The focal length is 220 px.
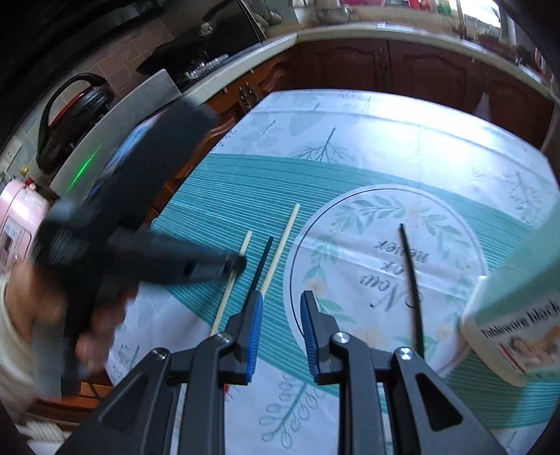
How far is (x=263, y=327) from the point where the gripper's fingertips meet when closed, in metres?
0.067

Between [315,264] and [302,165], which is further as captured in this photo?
[302,165]

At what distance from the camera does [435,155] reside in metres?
0.210

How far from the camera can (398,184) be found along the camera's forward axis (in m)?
0.208

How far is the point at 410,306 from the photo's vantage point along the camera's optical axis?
149 mm

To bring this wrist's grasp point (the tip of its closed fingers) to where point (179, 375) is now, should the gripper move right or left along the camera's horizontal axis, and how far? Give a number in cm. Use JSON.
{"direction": "left", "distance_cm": 3.8}

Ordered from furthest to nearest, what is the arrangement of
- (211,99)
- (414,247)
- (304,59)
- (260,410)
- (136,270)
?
(304,59) > (211,99) > (414,247) > (260,410) > (136,270)

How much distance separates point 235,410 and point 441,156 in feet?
1.216

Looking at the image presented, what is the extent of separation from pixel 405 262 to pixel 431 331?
0.218ft

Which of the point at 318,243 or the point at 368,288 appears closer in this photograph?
the point at 368,288

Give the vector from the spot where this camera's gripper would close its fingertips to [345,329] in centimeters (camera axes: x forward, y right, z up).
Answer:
(2.9, 5.2, -3.5)

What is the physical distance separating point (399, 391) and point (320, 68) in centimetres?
97.6

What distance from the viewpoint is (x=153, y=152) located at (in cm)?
9.0

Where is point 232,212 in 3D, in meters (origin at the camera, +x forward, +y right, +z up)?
(0.261, -0.059, 0.035)

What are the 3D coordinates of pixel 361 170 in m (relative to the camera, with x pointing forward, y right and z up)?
(0.233, 0.096, 0.083)

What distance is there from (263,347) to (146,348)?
0.159 metres

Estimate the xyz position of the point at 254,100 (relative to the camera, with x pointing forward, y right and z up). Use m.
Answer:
(0.534, -0.076, 0.418)

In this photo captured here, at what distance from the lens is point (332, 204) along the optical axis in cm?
22.2

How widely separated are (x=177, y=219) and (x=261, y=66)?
55.2 cm

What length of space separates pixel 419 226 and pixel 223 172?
0.278m

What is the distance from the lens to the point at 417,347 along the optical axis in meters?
0.130

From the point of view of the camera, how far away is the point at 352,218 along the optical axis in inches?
8.10

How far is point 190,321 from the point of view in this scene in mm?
204

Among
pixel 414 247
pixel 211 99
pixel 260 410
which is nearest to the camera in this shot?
pixel 260 410

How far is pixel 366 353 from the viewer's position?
66 millimetres

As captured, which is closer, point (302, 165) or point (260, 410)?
point (260, 410)

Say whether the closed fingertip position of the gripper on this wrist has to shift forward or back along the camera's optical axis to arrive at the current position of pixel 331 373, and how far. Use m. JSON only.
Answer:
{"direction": "back", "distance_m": 0.065}
